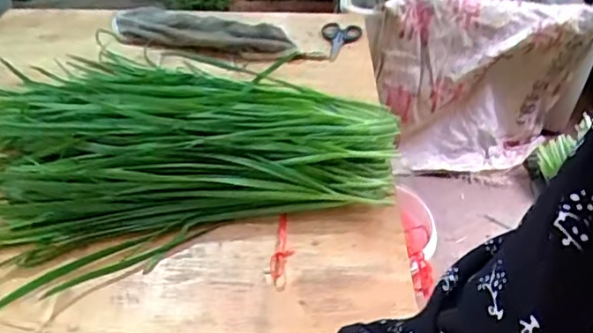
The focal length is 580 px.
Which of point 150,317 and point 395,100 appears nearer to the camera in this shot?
point 150,317

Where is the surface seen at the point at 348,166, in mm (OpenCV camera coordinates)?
(53, 0, 594)

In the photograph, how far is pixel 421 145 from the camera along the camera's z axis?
1.586 metres

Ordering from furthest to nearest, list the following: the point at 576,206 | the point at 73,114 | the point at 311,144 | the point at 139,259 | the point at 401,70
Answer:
the point at 401,70 > the point at 73,114 > the point at 311,144 > the point at 139,259 > the point at 576,206

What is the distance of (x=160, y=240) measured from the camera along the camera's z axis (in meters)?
0.562

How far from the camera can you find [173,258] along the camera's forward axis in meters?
0.544

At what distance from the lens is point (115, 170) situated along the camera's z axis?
1.904ft

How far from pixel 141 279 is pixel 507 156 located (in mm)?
1341

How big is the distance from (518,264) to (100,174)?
0.442 metres

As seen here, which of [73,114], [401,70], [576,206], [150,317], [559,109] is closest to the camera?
[576,206]

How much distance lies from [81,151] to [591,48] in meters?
1.451

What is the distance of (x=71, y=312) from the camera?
48.9 centimetres

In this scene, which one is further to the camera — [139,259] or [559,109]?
[559,109]

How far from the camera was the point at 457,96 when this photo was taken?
5.137 feet

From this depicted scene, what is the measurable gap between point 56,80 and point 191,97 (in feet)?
0.696

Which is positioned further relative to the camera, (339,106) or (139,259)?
(339,106)

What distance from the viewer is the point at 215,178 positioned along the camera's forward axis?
0.581 m

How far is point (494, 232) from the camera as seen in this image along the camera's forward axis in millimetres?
1465

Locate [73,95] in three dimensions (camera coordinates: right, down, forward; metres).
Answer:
(-0.278, -0.089, 0.721)

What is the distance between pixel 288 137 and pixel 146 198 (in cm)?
15.7

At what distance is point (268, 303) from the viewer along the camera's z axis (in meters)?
0.500

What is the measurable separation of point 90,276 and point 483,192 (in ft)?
4.128

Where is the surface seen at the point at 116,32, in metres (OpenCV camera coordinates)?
(-0.284, -0.213, 0.915)
